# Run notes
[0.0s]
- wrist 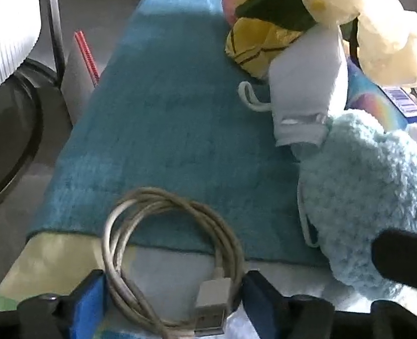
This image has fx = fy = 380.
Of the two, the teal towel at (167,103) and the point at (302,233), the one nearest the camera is the point at (302,233).
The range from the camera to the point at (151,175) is 202 millimeters.
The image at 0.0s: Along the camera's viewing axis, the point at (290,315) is 100 millimeters out.
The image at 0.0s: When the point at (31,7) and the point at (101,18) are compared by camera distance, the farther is the point at (101,18).
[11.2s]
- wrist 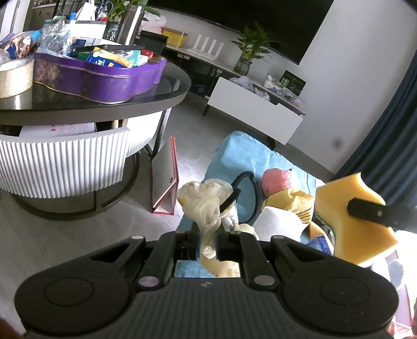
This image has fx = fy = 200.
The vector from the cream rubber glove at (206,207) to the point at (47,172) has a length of 324 millimeters.
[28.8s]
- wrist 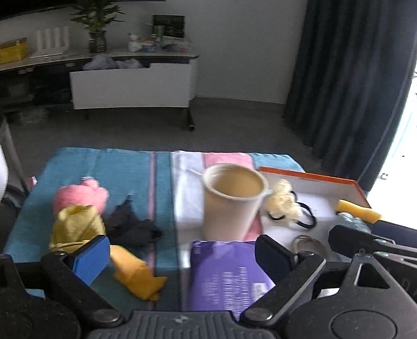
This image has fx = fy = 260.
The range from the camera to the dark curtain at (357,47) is 955 millimeters.
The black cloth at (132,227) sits 327 millimeters from the camera.
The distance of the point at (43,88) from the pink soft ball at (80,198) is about 1202 millimeters.
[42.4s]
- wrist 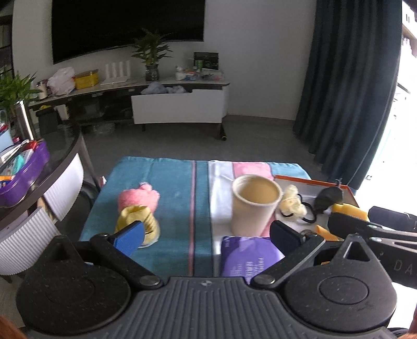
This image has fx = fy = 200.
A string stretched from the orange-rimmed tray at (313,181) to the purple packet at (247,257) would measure 292 millimeters.
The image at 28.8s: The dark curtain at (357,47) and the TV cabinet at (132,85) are 1069 millimeters apart.
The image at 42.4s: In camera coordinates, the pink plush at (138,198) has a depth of 356 millimeters.
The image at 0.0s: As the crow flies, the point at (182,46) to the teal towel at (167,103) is 92 millimeters.
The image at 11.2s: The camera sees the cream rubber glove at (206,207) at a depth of 131 millimeters.
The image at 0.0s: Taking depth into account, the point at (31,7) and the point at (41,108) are 268 millimeters apart.
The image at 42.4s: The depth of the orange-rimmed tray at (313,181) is 436 millimeters.
